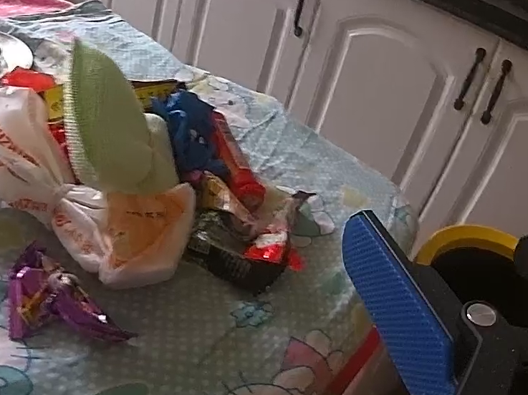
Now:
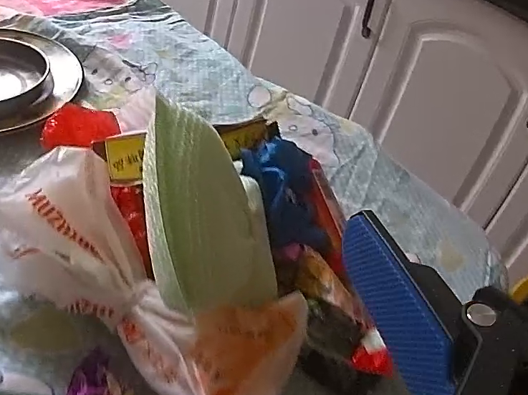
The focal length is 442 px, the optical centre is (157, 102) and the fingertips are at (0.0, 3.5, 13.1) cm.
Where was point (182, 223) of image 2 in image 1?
[94, 132]
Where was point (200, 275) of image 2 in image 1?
[108, 170]
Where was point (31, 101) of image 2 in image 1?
out of view
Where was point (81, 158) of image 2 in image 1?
[24, 95]
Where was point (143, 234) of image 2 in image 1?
[67, 144]
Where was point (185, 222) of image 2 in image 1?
[95, 131]
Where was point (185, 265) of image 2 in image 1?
[97, 162]
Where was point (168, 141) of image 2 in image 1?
[81, 73]
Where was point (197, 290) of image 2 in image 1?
[106, 181]
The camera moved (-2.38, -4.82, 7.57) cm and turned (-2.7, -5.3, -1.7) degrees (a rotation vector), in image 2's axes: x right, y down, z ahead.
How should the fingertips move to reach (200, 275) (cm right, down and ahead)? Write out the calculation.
In image 1: (108, 170)
Lens distortion: too large to triangulate
Estimated depth ≈ 14.7 cm
Right of the camera ≈ 1.5 cm
Down from the camera ≈ 6.1 cm
Offset = (right, down, depth) - fingertips = (1.5, 6.1, 14.7) - (0.0, 3.5, 13.1) = (1.5, 2.6, 1.6) cm
If I closed now, would that point be between the fingertips? no
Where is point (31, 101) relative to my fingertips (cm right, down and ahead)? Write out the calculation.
In image 1: out of view, so can't triangulate
Estimated depth ≈ 35.6 cm
Right of the camera ≈ -10.4 cm
Down from the camera ≈ -0.1 cm
Offset = (right, down, depth) - fingertips = (-10.4, -0.1, 35.6) - (0.0, 3.5, 13.1) = (-10.4, -3.6, 22.5) cm
If I closed now, would that point be between the fingertips? no
